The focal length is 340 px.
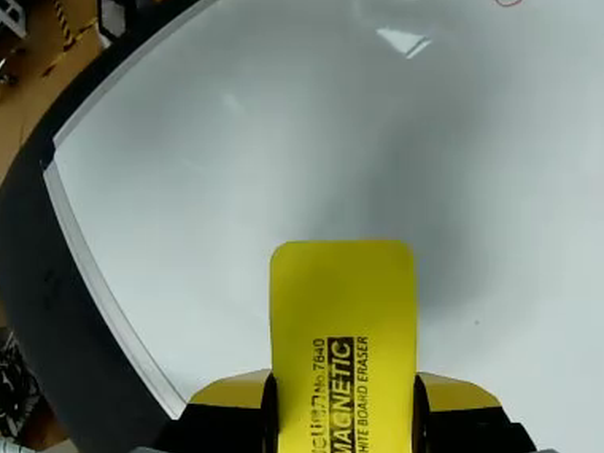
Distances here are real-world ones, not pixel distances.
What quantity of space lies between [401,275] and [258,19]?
0.212 metres

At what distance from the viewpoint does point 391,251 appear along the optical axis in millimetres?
98

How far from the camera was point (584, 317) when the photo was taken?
14.3 centimetres

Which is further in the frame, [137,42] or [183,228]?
[137,42]

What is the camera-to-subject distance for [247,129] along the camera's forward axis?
196 millimetres

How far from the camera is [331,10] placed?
20.3 cm

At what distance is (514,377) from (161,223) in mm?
228

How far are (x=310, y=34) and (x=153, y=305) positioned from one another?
7.96 inches

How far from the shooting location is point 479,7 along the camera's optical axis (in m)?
0.186

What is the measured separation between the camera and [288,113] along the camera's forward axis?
0.193 m

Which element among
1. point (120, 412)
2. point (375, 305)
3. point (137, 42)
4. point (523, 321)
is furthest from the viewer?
point (137, 42)

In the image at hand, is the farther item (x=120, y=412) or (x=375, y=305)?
(x=120, y=412)

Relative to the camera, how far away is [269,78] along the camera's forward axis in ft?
0.655

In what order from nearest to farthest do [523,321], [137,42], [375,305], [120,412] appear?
[375,305], [523,321], [120,412], [137,42]

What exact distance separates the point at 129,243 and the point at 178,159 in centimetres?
6.3

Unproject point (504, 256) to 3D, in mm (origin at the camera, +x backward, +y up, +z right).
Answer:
(-159, -17, 110)

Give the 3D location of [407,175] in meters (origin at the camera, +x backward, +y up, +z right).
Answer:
(-0.175, 0.028, 0.057)

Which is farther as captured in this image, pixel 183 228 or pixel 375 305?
pixel 183 228

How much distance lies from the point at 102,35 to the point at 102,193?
3.381 feet

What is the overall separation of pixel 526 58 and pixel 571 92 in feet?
0.135

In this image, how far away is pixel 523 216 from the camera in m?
0.160

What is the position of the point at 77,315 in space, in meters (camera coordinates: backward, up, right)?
(-0.203, -0.064, -0.170)

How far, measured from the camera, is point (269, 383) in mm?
91
